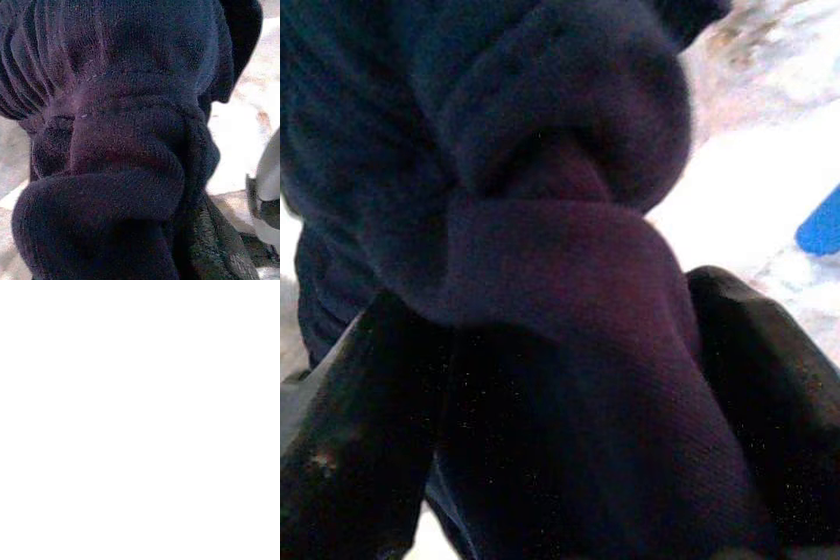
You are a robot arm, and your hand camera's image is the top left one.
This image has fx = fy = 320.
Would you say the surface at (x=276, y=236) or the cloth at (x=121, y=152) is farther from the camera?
The surface at (x=276, y=236).
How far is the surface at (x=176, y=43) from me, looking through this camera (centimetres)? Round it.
8 centimetres.
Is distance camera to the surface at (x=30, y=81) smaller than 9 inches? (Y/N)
Y.
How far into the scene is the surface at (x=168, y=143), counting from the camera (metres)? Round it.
0.07 metres.
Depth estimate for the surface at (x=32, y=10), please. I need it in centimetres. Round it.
9 centimetres.
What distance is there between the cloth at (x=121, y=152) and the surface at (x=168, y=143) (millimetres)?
10 millimetres.
